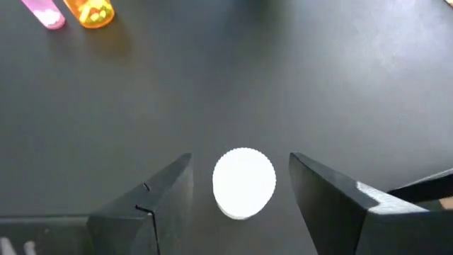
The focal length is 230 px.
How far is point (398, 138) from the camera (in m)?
0.19
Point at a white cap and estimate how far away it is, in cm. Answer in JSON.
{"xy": [244, 173], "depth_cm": 11.8}
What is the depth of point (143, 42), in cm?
23.7
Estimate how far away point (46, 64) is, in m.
0.23
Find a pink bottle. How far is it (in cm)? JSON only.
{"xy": [52, 20], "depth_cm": 24.1}
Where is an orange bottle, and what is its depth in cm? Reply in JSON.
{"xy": [93, 11], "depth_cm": 23.7}
